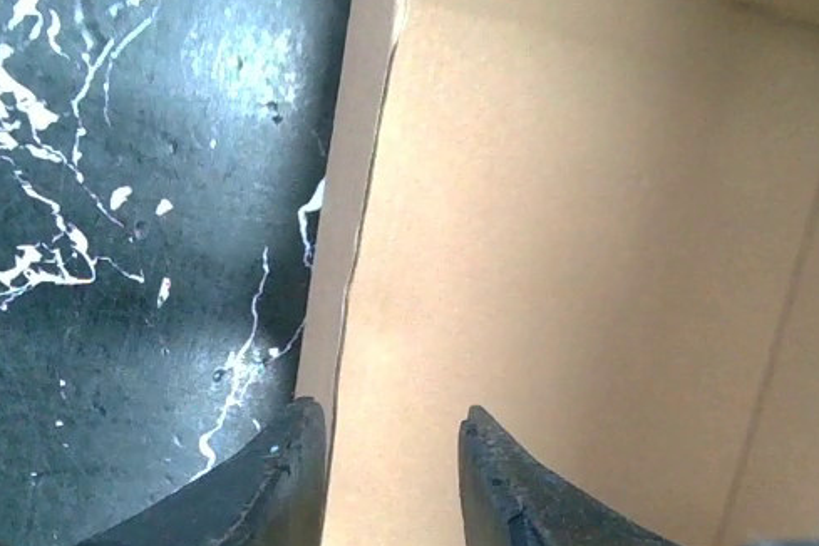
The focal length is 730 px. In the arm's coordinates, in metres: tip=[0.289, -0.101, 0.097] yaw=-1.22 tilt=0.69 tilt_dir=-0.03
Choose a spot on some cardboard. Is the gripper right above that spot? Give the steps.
Cardboard: pixel (685, 119)
Going straight down, the gripper lands at: (330, 348)
Offset right in the image ≈ 0.124 m
Offset up in the image ≈ 0.064 m
Image right, in the arm's axes = (cos(yaw), sin(yaw)) = (cos(-1.22), sin(-1.22)) = (0.344, -0.939)
Image up, in the arm's axes = (-sin(yaw), cos(yaw)) = (0.939, 0.344)
Move = offset right × image right + offset up × image up = 0.124 × (0.344, -0.939) + 0.064 × (0.939, 0.344) = (0.103, -0.094) m
Goal = tip + move = (0.289, -0.101) + (0.103, -0.094) = (0.392, -0.195) m
Length of the move = √(0.103² + (-0.094)²) = 0.139 m
Lined up (within 0.02 m)? 0.139 ≥ 0.02, so no
